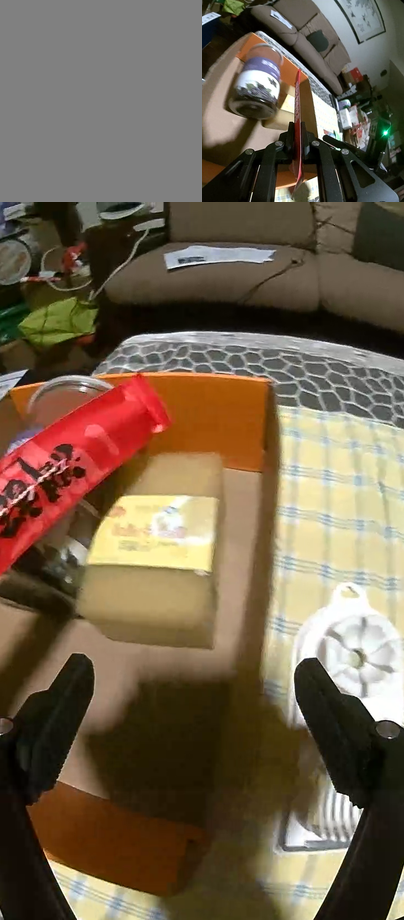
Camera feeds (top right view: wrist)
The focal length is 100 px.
Tell me how far into the scene the spot at pixel (250, 111) sits, measured from the camera.
[A] 30.9 cm [B] 15.7 cm [C] 4.0 cm [D] 7.9 cm

[B] 15.7 cm

Tell me how far into the scene the spot at pixel (257, 58) sits, measured from the camera.
[A] 16.7 cm [B] 24.9 cm

[A] 16.7 cm

Tell me how far into the scene the spot at pixel (278, 34) sits, measured from the camera.
[A] 19.0 cm [B] 37.5 cm [C] 73.8 cm

[C] 73.8 cm

